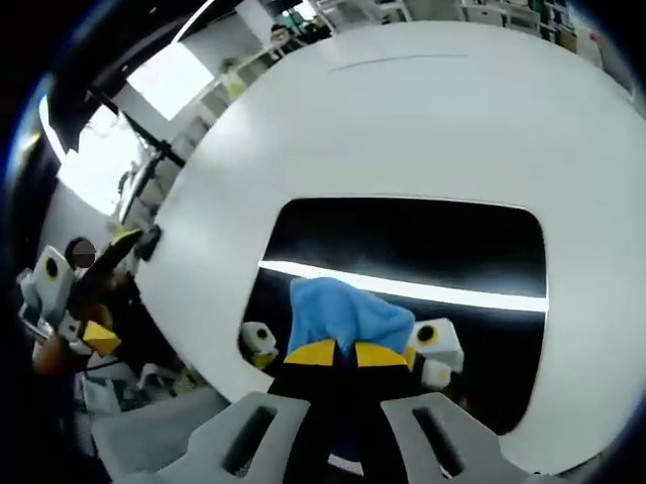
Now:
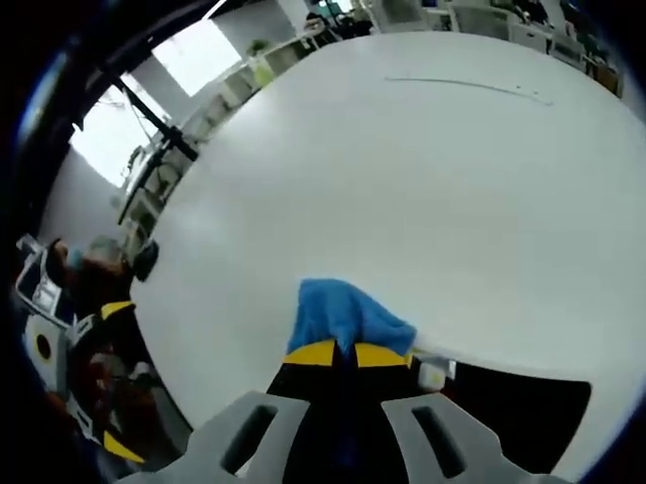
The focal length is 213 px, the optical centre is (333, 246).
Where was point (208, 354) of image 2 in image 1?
[201, 277]
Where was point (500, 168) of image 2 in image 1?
[403, 103]
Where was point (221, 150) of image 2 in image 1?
[207, 151]
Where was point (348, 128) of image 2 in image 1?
[300, 109]
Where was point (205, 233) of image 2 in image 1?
[201, 201]
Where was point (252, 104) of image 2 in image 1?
[229, 112]
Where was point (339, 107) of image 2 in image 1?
[295, 98]
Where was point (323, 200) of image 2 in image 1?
[282, 151]
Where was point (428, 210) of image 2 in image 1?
[347, 136]
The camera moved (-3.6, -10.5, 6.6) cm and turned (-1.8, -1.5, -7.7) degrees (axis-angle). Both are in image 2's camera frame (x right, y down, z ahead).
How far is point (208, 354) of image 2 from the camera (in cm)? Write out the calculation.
In image 1: (201, 277)
Lens distortion: too large to triangulate
Depth by eye ≈ 17.6 cm
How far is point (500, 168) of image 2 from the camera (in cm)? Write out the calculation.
In image 1: (403, 103)
Lens distortion: too large to triangulate
Depth by eye ≈ 14.5 cm
